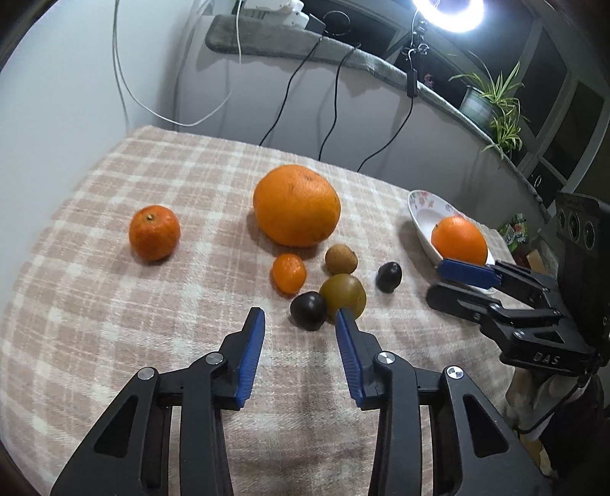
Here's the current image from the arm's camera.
- Tell me the distance between the camera and the surface at (x=317, y=237).
A: 30.5 centimetres
B: 6.2 centimetres
C: 10.5 centimetres
D: 17.9 centimetres
- D
- Tell me the distance between the camera and the surface at (x=304, y=186).
A: 16.7 centimetres
B: 35.0 centimetres
C: 153.8 centimetres
D: 73.3 centimetres
- A
- Tell me the distance between the camera and the surface at (x=188, y=122).
A: 40.2 centimetres
B: 24.3 centimetres
- A
